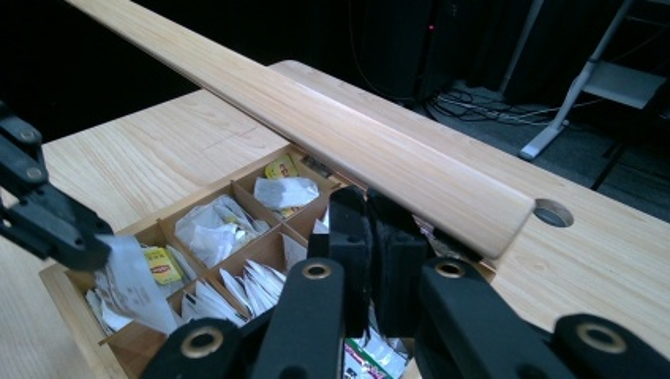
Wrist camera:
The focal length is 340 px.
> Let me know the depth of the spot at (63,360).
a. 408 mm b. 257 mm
b
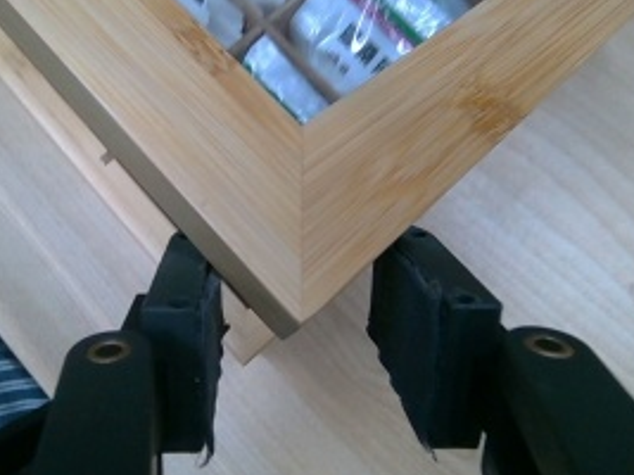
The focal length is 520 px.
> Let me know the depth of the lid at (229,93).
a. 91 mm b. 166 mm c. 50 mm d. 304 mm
a
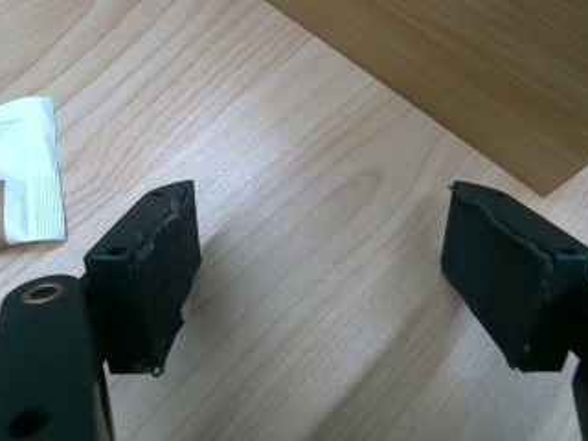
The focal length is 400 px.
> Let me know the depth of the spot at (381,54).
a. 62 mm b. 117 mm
b
